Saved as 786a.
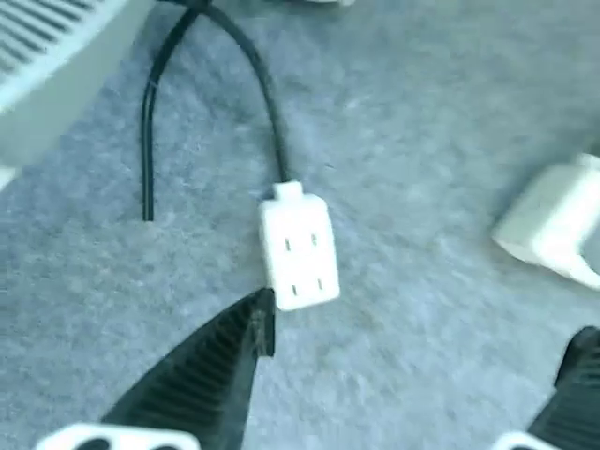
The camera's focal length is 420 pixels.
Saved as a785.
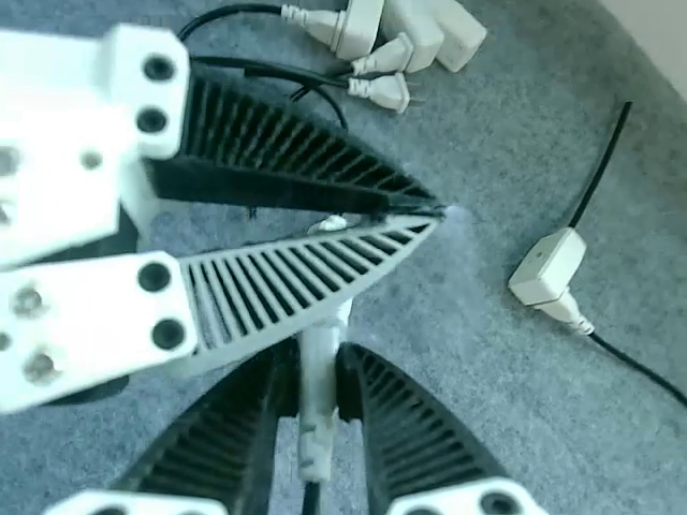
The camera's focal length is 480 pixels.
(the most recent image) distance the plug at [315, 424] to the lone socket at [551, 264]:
8 in.
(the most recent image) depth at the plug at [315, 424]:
5 in.
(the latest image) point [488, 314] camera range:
12 in.
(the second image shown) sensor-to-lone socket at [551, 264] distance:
11 in.
